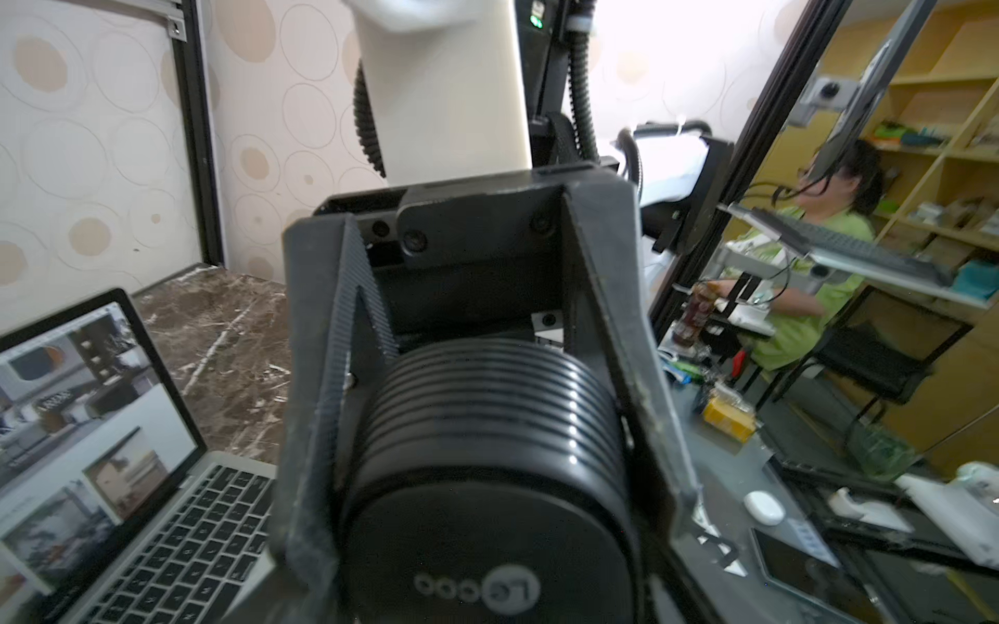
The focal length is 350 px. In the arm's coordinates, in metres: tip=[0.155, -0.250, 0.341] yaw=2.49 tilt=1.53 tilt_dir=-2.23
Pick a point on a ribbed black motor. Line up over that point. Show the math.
Ribbed black motor: at (486, 432)
Spot straight below the gripper: (495, 508)
Gap right in the picture: about -0.011 m
Gap up in the picture: about -0.020 m, after correcting for the viewing angle (in raw pixels, the point is above the landing spot)
Picture right, in the arm's axes = (cos(yaw), sin(yaw)) = (cos(2.49), sin(2.49)) = (-0.795, 0.606)
Picture up, in the arm's axes = (-sin(yaw), cos(yaw)) = (-0.606, -0.795)
Move = gap right * picture right + gap up * picture up = -0.011 * (-0.795, 0.606) + (-0.020) * (-0.606, -0.795) = (0.021, 0.009) m
Goal = tip + move = (0.155, -0.250) + (0.021, 0.009) = (0.176, -0.241) m
Length of the move = sqrt(0.021^2 + 0.009^2) = 0.023 m
Lined up before the move (within 0.02 m)? 0.023 >= 0.02, so no
